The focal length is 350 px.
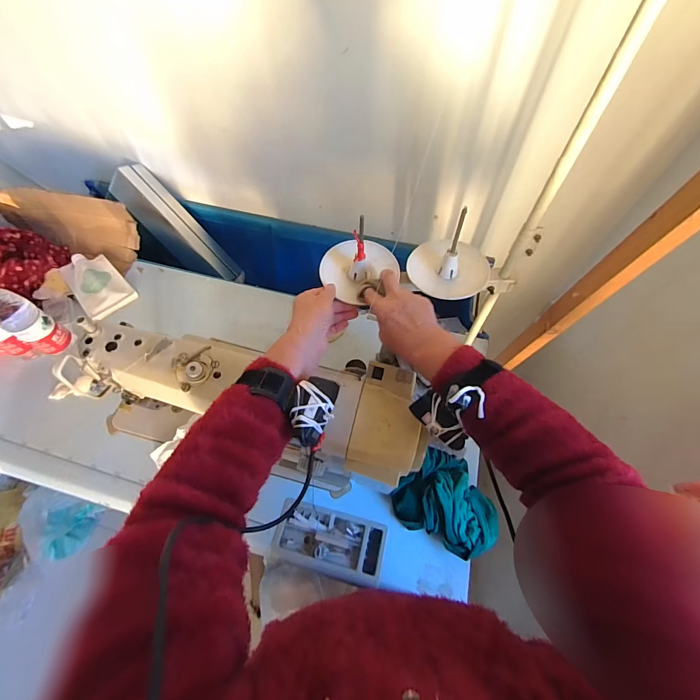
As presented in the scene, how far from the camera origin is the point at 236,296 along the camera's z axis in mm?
809

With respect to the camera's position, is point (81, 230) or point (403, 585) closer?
point (403, 585)

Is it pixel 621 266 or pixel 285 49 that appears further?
pixel 285 49

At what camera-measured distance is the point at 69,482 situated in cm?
64.9

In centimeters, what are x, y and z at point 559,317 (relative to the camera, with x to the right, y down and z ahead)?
(28.3, -4.4, 47.3)

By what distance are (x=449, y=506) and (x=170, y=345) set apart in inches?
19.84

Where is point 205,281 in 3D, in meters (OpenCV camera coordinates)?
(-0.347, -0.165, 0.827)

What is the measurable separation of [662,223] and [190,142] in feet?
3.161

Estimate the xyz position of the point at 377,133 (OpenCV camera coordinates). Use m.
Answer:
(0.057, -0.452, 0.723)

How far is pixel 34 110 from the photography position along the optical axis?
35.11 inches

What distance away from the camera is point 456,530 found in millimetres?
566

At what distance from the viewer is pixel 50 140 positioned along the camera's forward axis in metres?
0.970

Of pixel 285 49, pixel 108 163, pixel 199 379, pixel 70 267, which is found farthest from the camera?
pixel 108 163

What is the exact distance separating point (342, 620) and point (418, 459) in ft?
0.760

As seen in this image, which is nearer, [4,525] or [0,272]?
[0,272]

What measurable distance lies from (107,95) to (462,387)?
1.047 metres

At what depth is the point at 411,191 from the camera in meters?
0.808

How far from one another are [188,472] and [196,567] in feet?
0.243

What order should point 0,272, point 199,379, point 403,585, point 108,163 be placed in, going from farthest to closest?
point 108,163, point 0,272, point 403,585, point 199,379

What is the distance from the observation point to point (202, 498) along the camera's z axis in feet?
0.928

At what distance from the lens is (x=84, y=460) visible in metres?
0.643

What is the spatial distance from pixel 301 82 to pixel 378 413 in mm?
653

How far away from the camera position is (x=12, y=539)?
1162mm
